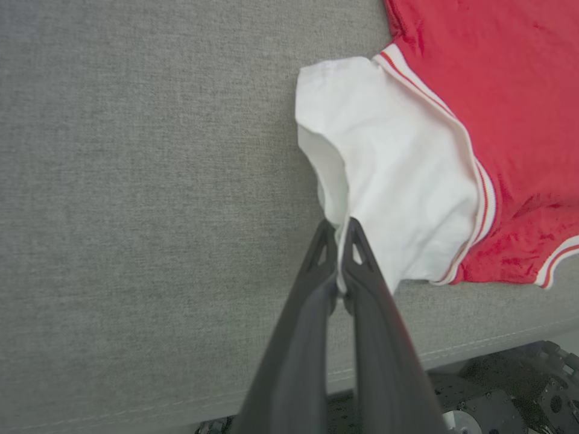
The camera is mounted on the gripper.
Next: depth of the knobbed wheel seen at (570, 386) minus depth of the spot at pixel (179, 68). (Unit: centimeters) Answer in JSON.
Answer:
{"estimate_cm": 19.1}
Next: depth of the spot at pixel (85, 147) minus depth of the spot at pixel (361, 273). (Unit: centimeters) Answer in JSON.
Answer:
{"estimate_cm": 6.5}
How far is the spot at pixel (172, 393) from where the picture was taken? (Unit: centimeters) Answer in JSON.
Answer:
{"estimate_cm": 14.8}
What's the camera's distance to the spot at pixel (205, 392)? (Unit: centimeters) Answer in JSON.
Answer:
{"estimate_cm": 15.1}
From where this photo was taken, how far away is the spot at pixel (195, 211)? (Unit: centimeters) Answer in JSON.
Answer:
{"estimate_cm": 15.0}
What is the distance between the camera and the spot at pixel (136, 269)? (Unit: centimeters) Answer in JSON.
Answer:
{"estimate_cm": 14.6}
